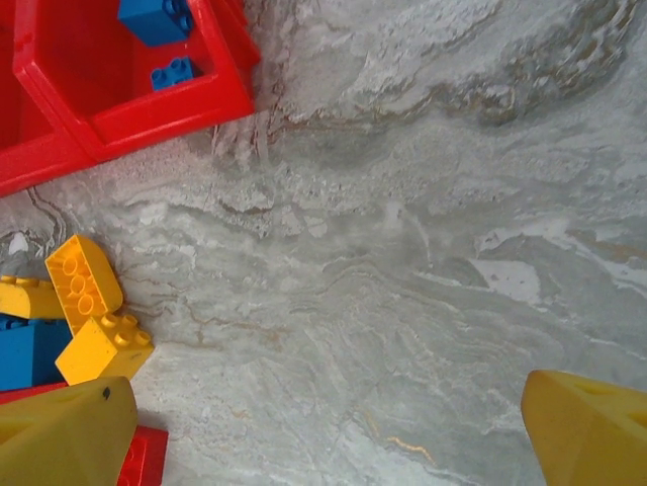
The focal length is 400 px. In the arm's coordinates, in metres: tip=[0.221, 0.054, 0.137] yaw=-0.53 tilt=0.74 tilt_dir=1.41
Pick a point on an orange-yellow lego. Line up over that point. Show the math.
Orange-yellow lego: pixel (108, 346)
Going straight down, the gripper lands at: (403, 363)
Error right in the image ≈ -0.167 m
Error up in the image ≈ 0.011 m
Image right, in the arm's axes = (cos(yaw), sin(yaw)) = (cos(-0.53), sin(-0.53)) = (0.863, -0.506)
Image up, in the arm's axes = (-sin(yaw), cos(yaw)) = (0.506, 0.863)
Move = error right * image right + error up * image up = -0.167 * (0.863, -0.506) + 0.011 * (0.506, 0.863) = (-0.139, 0.094) m
Goal = tip + move = (0.221, 0.054) + (-0.139, 0.094) = (0.082, 0.148) m
Distance to move = sqrt((-0.139)^2 + 0.094^2) = 0.168 m
Lined up already (within 0.02 m)? 0.168 >= 0.02, so no
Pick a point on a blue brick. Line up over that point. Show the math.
Blue brick: pixel (180, 70)
Going straight down, the gripper lands at: (403, 363)
Error right in the image ≈ -0.132 m
Error up in the image ≈ 0.190 m
Image right, in the arm's axes = (cos(yaw), sin(yaw)) = (cos(-0.53), sin(-0.53)) = (0.863, -0.506)
Image up, in the arm's axes = (-sin(yaw), cos(yaw)) = (0.506, 0.863)
Move = error right * image right + error up * image up = -0.132 * (0.863, -0.506) + 0.190 * (0.506, 0.863) = (-0.018, 0.231) m
Goal = tip + move = (0.221, 0.054) + (-0.018, 0.231) = (0.203, 0.285) m
Distance to move = sqrt((-0.018)^2 + 0.231^2) = 0.232 m
Lined up already (within 0.02 m)? 0.232 >= 0.02, so no
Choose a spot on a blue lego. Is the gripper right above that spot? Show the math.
Blue lego: pixel (160, 22)
Going straight down, the gripper lands at: (403, 363)
Error right in the image ≈ -0.153 m
Error up in the image ≈ 0.236 m
Image right, in the arm's axes = (cos(yaw), sin(yaw)) = (cos(-0.53), sin(-0.53)) = (0.863, -0.506)
Image up, in the arm's axes = (-sin(yaw), cos(yaw)) = (0.506, 0.863)
Move = error right * image right + error up * image up = -0.153 * (0.863, -0.506) + 0.236 * (0.506, 0.863) = (-0.013, 0.281) m
Goal = tip + move = (0.221, 0.054) + (-0.013, 0.281) = (0.208, 0.335) m
Distance to move = sqrt((-0.013)^2 + 0.281^2) = 0.281 m
Lined up (within 0.02 m)? 0.281 >= 0.02, so no
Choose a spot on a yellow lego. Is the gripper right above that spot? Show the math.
Yellow lego: pixel (84, 278)
Going straight down, the gripper lands at: (403, 363)
Error right in the image ≈ -0.204 m
Error up in the image ≈ 0.054 m
Image right, in the arm's axes = (cos(yaw), sin(yaw)) = (cos(-0.53), sin(-0.53)) = (0.863, -0.506)
Image up, in the arm's axes = (-sin(yaw), cos(yaw)) = (0.506, 0.863)
Move = error right * image right + error up * image up = -0.204 * (0.863, -0.506) + 0.054 * (0.506, 0.863) = (-0.149, 0.150) m
Goal = tip + move = (0.221, 0.054) + (-0.149, 0.150) = (0.072, 0.204) m
Distance to move = sqrt((-0.149)^2 + 0.150^2) = 0.211 m
Lined up (within 0.02 m)? 0.211 >= 0.02, so no
